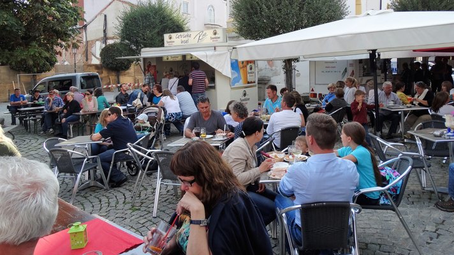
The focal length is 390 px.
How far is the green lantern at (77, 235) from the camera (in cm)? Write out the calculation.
Edges: (77, 221), (77, 249)
Actual size: about 16.7 cm
Apparent size = 249 - 221 = 28 px
Depth = focal length * actual size / apparent size = 390 * 16.7 / 28 = 232.6 cm
